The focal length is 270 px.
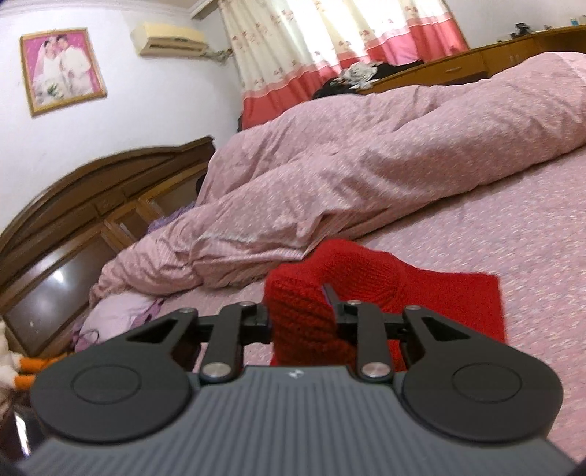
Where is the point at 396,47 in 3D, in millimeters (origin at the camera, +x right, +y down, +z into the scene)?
(901, -1601, 1950)

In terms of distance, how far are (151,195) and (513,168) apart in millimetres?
1594

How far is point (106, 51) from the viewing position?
4.204 ft

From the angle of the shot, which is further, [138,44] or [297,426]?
[138,44]

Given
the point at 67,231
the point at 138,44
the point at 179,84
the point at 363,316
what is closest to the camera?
the point at 363,316

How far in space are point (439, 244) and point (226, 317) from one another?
1.307 feet

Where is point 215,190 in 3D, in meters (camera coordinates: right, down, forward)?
(-0.352, -0.152, 1.151)

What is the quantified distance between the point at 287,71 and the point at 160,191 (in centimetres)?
167.7

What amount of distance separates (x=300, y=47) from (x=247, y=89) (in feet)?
2.201

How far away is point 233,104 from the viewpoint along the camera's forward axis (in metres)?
2.520

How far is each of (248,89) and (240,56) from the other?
1.296ft

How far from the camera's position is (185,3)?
1.970 meters

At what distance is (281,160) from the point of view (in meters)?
0.978

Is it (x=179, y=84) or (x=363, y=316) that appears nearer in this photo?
(x=363, y=316)

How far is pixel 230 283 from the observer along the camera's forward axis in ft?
2.056

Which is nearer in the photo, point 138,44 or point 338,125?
point 338,125

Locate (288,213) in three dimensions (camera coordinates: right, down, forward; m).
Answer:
(-0.018, -0.025, 0.589)

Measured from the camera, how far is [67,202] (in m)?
0.966

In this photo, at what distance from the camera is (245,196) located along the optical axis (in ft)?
2.097

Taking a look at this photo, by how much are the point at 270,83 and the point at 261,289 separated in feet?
7.730

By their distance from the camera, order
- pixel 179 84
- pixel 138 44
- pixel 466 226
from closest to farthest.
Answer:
pixel 466 226, pixel 138 44, pixel 179 84

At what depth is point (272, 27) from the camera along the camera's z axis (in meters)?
2.169

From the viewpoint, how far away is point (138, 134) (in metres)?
1.492
